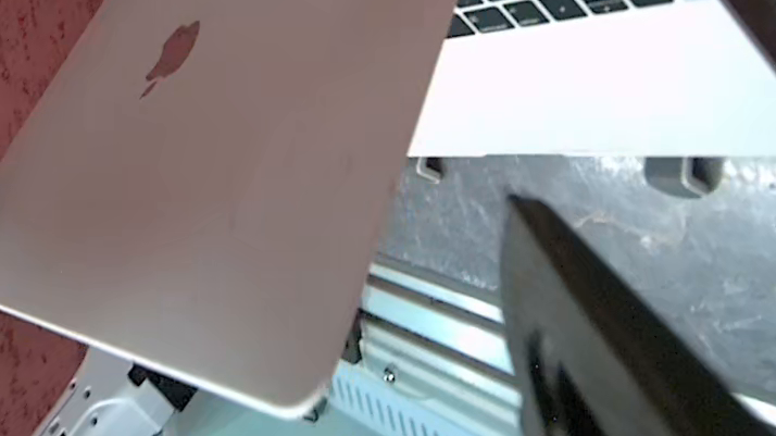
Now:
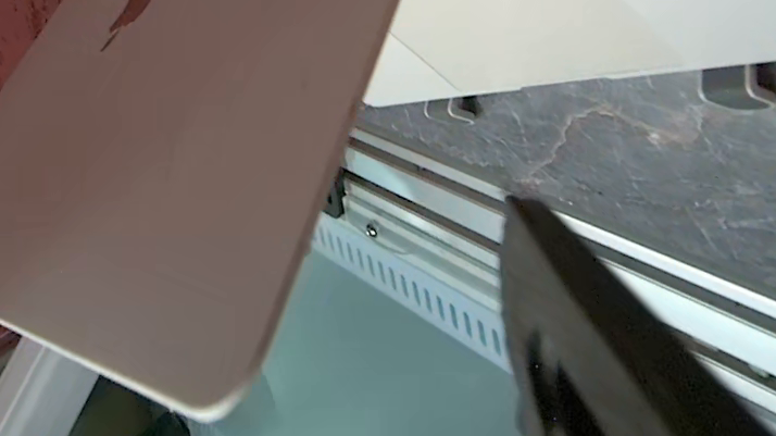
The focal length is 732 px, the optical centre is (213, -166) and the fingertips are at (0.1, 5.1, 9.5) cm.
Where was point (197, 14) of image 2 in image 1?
[236, 70]
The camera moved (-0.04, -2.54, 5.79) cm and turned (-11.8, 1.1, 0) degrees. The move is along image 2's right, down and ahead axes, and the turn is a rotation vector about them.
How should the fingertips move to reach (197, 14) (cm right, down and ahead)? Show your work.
In image 1: (236, 70)
Lens distortion: small
With the camera's turn undone = (236, 70) rotated by (11.8, -1.1, 0) degrees = (221, -88)
Shift in y = -88 − 14 = -102 px
Pixels from centre = -88 − (-166) = 78 px
Depth = (focal length × move down − pixels from centre × move ahead) / shift = (732 × (-2.54) − 78 × 5.79) / (-102) = (-1859.28 − 451.62) / (-102) = -2310.9 / (-102) = 22.7 cm
Right of the camera ≈ -0.5 cm
Down from the camera ≈ 5.2 cm
From the fingertips = (right, down, depth) − fingertips = (-0.5, 5.2, 22.7) − (0.1, 5.1, 9.5) = (-0.6, 0.1, 13.2) cm
If I closed now, would that point be between the fingertips? no
